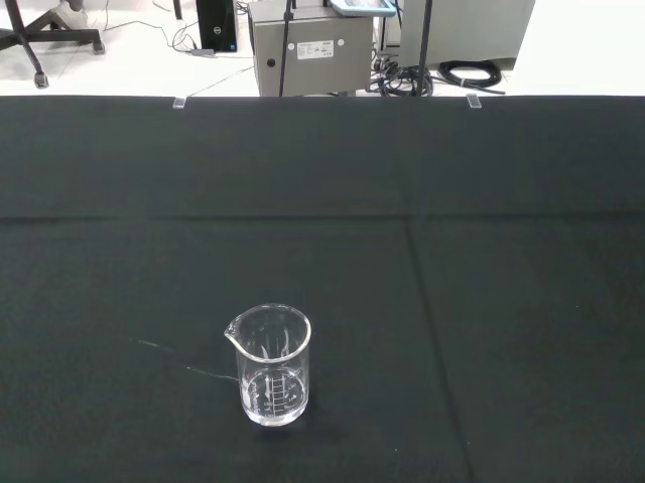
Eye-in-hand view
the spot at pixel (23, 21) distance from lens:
257.8 cm
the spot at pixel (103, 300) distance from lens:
68.3 cm
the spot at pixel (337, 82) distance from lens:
224.2 cm
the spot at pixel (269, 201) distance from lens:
82.7 cm
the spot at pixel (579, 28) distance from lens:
205.8 cm
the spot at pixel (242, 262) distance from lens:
73.4 cm
